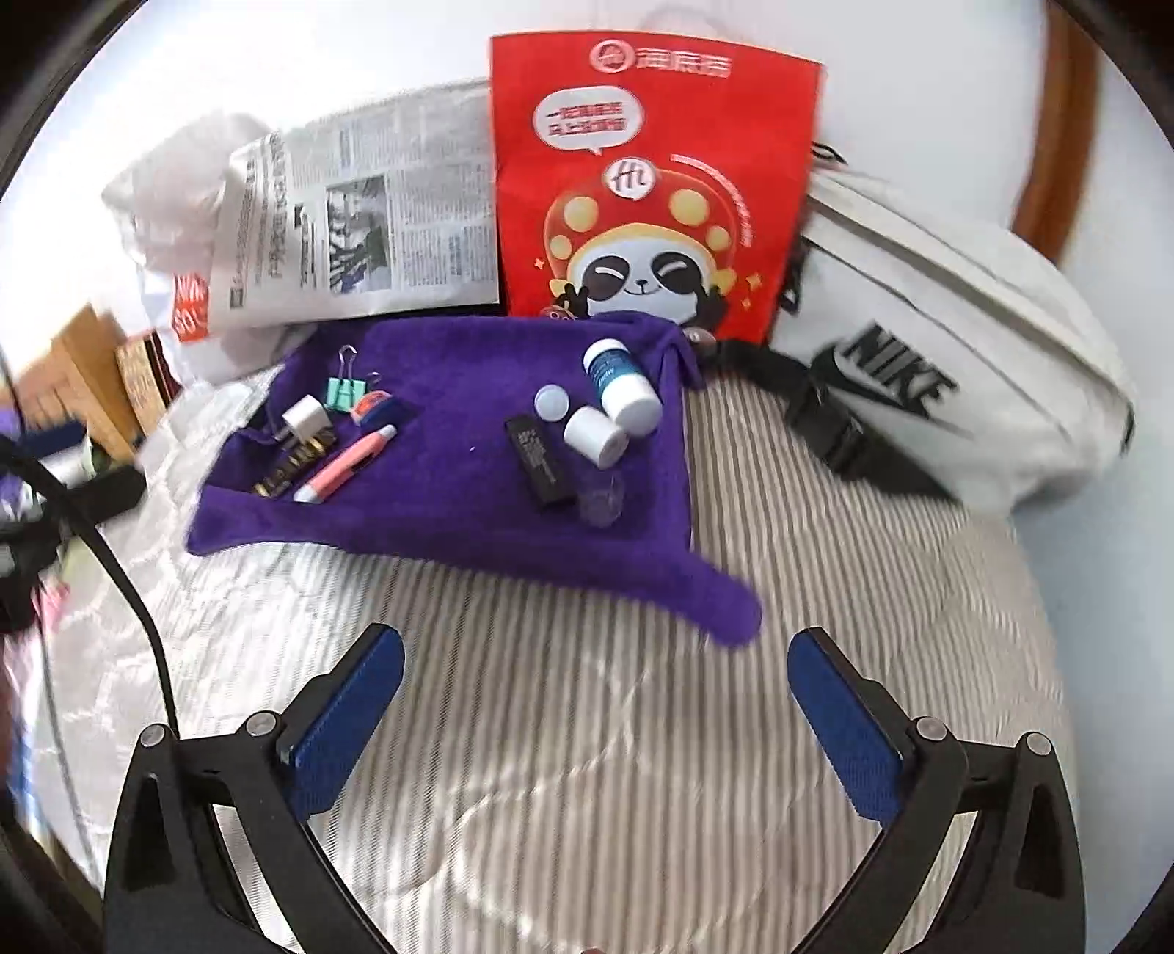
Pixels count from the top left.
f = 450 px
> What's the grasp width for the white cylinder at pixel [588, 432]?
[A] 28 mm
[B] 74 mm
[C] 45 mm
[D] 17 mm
A
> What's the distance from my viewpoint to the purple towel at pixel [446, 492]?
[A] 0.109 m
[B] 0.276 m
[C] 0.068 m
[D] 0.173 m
B
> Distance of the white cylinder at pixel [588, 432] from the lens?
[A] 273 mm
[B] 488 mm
A
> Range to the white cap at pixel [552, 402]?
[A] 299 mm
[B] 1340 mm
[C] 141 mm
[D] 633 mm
A
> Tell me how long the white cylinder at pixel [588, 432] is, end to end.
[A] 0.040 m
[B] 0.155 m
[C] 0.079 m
A
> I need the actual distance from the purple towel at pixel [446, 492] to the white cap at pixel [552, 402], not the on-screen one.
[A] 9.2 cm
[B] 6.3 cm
A
